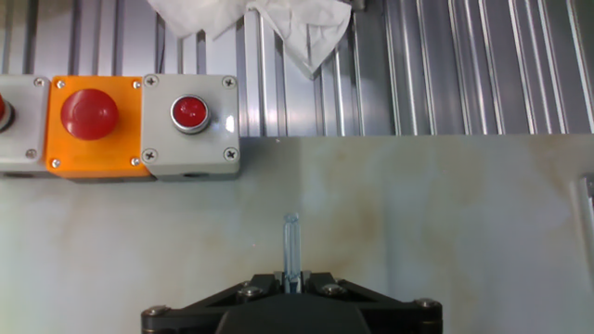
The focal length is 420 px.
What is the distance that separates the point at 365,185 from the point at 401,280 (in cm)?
9.9

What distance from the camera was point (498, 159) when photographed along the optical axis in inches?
17.85

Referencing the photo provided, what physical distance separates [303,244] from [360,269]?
60 mm

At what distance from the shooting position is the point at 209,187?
400 millimetres

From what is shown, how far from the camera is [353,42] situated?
45.7cm

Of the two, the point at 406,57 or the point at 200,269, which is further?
the point at 406,57

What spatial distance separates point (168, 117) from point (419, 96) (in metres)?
0.270

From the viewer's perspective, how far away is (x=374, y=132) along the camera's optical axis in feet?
1.445

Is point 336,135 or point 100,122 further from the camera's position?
point 336,135

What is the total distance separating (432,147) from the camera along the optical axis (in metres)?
0.444

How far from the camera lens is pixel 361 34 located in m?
0.460

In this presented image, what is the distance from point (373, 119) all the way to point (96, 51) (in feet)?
0.935

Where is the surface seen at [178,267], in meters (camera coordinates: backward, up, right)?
(-0.382, -0.095, -0.110)

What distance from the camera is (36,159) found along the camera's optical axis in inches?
12.52

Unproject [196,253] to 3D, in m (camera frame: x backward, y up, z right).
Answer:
(-0.387, -0.083, -0.095)

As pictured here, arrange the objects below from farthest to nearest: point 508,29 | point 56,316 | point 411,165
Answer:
point 508,29
point 411,165
point 56,316

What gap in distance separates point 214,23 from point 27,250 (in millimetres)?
273

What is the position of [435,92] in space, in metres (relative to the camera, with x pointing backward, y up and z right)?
(-0.460, 0.078, 0.149)

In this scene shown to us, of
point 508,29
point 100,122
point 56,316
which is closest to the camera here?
point 100,122

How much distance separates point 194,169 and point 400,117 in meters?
0.229

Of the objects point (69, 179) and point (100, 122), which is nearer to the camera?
point (100, 122)

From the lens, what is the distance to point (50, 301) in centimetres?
36.1

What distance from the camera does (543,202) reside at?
451 millimetres
